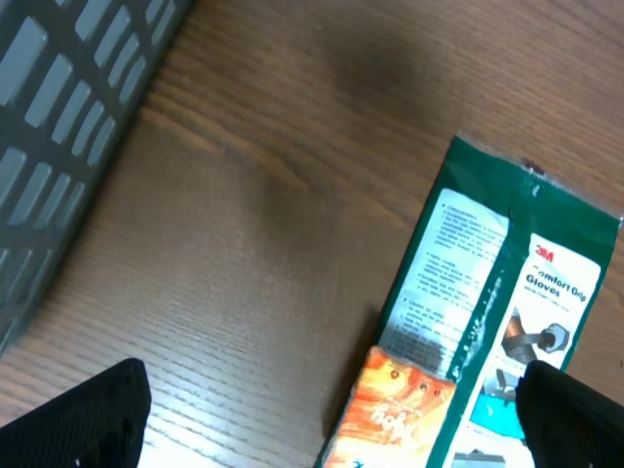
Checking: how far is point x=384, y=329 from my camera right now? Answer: Maybe 10.6 in.
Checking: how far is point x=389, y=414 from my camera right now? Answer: Maybe 9.1 in.
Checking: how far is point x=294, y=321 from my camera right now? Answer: Maybe 10.7 in.
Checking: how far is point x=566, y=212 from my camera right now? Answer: Maybe 11.5 in.
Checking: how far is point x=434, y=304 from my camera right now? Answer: Maybe 10.6 in.
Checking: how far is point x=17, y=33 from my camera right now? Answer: Maybe 4.9 in.
